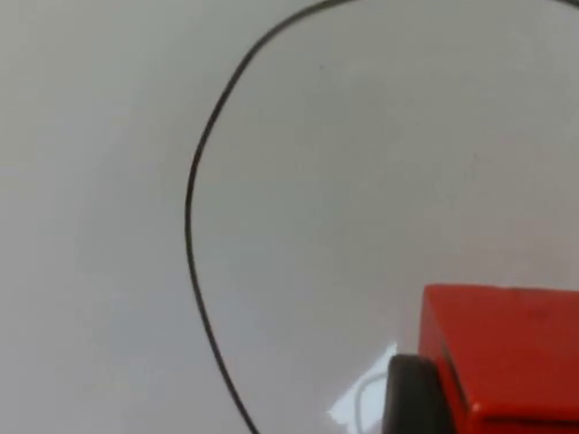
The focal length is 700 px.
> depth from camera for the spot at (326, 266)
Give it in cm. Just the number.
16
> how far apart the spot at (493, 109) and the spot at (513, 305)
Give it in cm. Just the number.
5
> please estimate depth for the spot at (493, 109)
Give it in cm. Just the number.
15
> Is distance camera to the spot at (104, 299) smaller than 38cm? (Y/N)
Y
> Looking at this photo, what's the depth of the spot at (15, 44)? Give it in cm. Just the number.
16
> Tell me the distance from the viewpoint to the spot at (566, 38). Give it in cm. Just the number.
14
